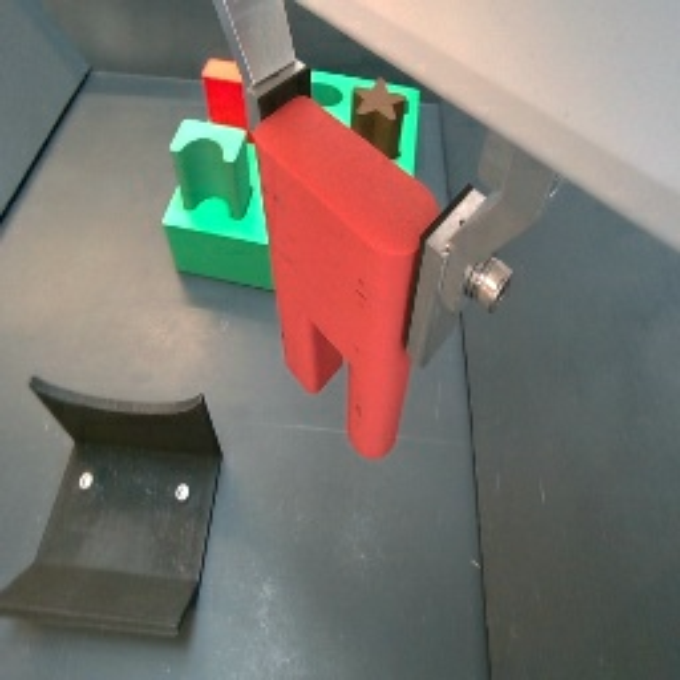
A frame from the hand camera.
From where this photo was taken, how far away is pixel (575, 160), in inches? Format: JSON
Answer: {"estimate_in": 2.6}
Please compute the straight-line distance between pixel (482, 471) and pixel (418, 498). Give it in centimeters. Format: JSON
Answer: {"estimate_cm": 5.3}
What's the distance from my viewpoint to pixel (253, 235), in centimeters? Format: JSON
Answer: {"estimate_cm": 38.3}
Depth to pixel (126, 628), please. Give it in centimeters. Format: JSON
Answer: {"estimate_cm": 25.5}
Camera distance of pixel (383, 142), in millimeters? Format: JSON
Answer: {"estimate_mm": 405}
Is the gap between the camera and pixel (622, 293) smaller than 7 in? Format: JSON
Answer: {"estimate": false}
